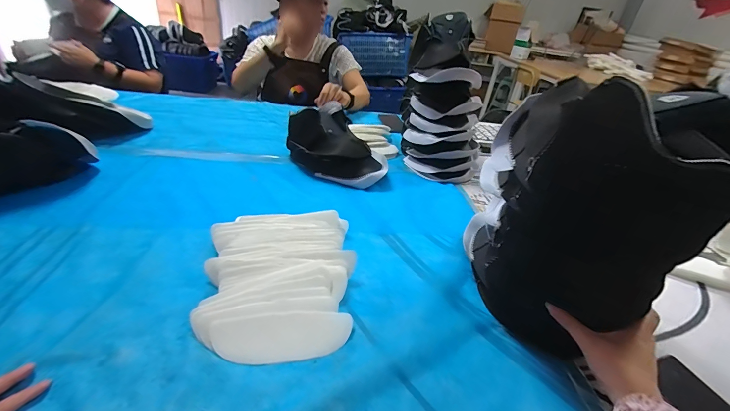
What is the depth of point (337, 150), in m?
0.76
